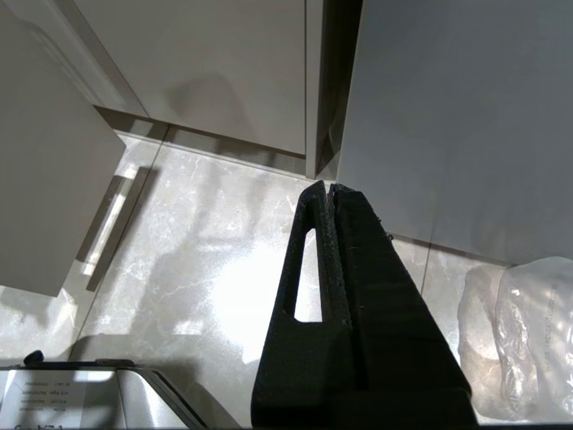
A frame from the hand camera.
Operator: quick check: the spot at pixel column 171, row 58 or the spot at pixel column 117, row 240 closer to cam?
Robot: It looks like the spot at pixel column 171, row 58 is nearer.
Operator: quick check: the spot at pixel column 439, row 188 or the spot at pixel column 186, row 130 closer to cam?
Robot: It looks like the spot at pixel column 439, row 188 is nearer.
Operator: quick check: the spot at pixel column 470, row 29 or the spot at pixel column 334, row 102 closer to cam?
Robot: It looks like the spot at pixel column 470, row 29 is nearer.
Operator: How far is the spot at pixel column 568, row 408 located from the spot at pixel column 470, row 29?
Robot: Around 58.3 centimeters.
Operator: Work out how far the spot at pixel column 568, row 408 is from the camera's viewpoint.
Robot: Roughly 57.8 centimeters.
